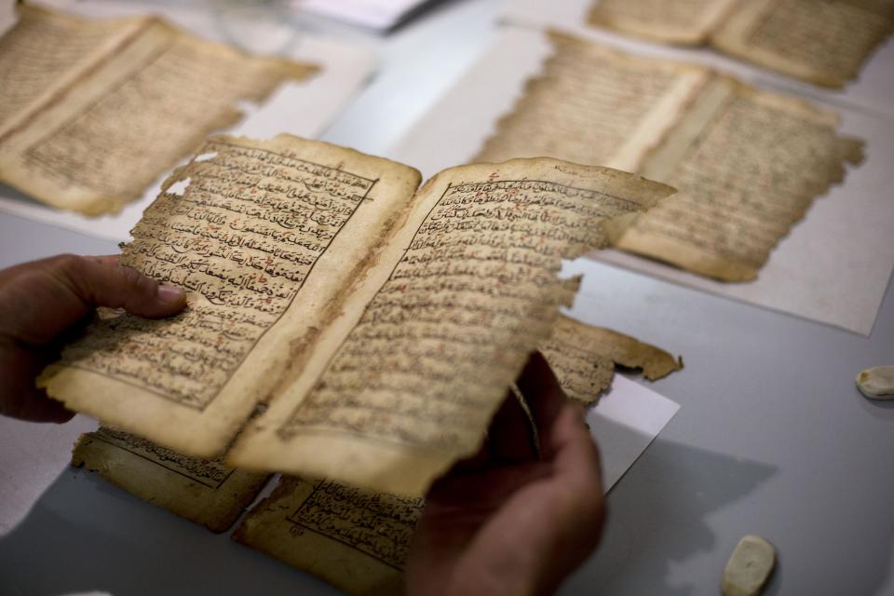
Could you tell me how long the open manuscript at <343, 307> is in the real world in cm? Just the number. 30
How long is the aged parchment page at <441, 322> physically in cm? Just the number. 18
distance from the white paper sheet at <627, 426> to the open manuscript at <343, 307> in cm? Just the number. 16
